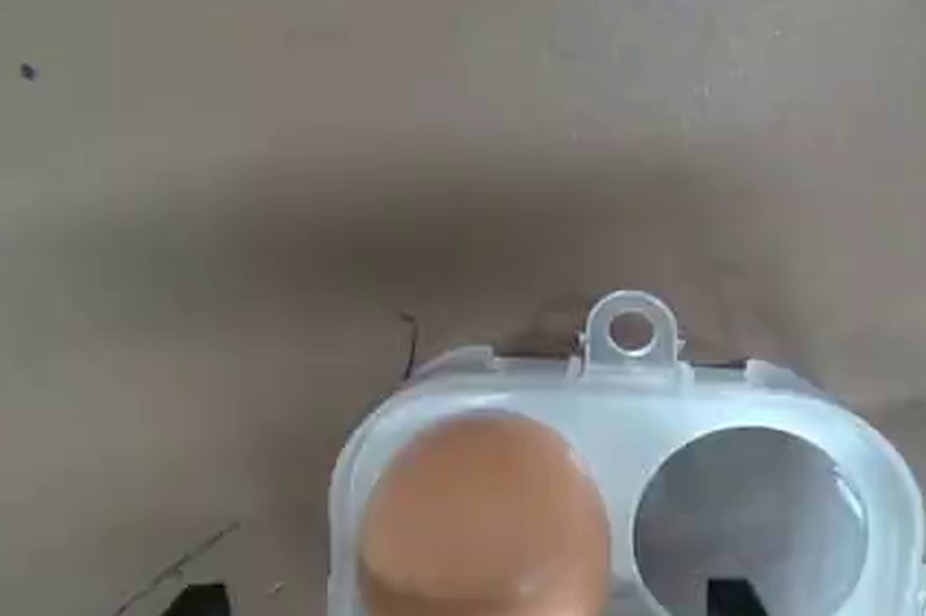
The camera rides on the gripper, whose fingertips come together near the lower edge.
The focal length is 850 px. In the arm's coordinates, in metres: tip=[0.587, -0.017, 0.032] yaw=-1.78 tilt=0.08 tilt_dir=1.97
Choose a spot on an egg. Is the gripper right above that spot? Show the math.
Egg: pixel (483, 529)
Spot straight below the gripper: (476, 590)
Offset right in the picture ≈ 0.004 m
Offset up in the picture ≈ 0.022 m
Picture right, in the arm's axes = (cos(yaw), sin(yaw)) = (cos(-1.78), sin(-1.78)) = (-0.208, -0.978)
Picture up, in the arm's axes = (-sin(yaw), cos(yaw)) = (0.978, -0.208)
Move = offset right × picture right + offset up × picture up = 0.004 × (-0.208, -0.978) + 0.022 × (0.978, -0.208) = (0.021, -0.008) m
Target = tip + move = (0.587, -0.017) + (0.021, -0.008) = (0.608, -0.025) m
Distance to move = √(0.021² + (-0.008)²) = 0.022 m
Lined up (within 0.02 m)? 0.022 ≥ 0.02, so no
